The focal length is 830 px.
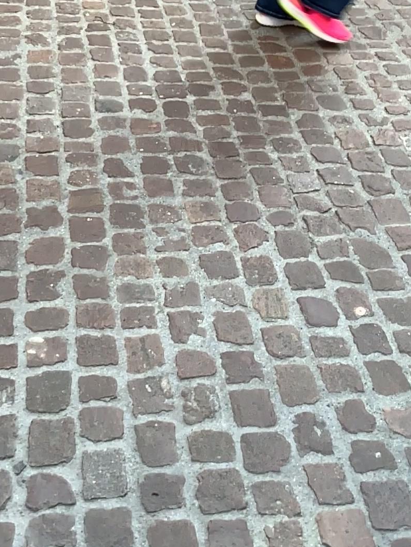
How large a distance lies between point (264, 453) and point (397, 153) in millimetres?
1200

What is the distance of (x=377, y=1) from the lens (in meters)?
3.41

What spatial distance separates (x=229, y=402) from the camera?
1787mm

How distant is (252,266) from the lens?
6.89 feet

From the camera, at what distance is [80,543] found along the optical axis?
1527 mm

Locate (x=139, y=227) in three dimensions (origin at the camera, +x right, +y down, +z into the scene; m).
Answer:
(-0.17, -0.12, 2.16)

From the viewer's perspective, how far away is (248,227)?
221 centimetres

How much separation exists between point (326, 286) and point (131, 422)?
0.63 m

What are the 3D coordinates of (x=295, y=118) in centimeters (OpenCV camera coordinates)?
(29, -50, 262)

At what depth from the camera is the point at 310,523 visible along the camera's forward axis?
1595 millimetres

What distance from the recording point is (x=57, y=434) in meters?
1.69

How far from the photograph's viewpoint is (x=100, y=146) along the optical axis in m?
2.41

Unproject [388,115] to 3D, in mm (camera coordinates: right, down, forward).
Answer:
(603, -521, 2698)

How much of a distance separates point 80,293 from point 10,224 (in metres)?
0.31

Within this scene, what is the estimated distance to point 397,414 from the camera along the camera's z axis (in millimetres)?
1802
